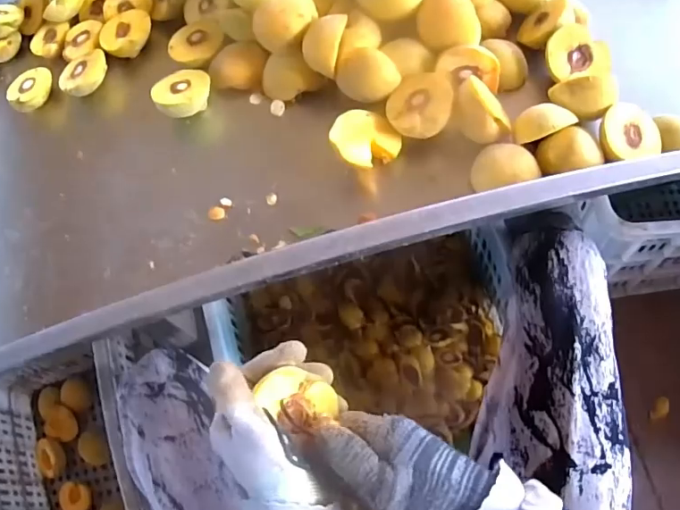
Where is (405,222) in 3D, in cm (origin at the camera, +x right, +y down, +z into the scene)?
(4.9, -2.5, 41.8)

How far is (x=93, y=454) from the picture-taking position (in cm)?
80.6

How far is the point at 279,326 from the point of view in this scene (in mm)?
738

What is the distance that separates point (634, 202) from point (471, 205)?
57.9cm

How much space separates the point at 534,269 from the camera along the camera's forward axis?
0.433 metres

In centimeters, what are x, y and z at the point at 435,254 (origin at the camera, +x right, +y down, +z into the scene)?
(12.8, -0.2, 73.1)

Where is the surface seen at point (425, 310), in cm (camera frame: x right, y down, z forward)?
(10.9, 7.1, 69.8)

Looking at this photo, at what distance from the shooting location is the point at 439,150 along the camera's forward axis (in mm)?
533

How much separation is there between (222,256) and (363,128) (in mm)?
170

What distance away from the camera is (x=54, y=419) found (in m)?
0.840

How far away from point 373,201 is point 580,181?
18.6 cm

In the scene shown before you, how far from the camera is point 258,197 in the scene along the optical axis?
506mm

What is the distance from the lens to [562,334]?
1.336 ft

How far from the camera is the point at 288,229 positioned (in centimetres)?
48.5

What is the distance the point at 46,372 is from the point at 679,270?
1050 mm

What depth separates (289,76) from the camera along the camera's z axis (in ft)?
1.733
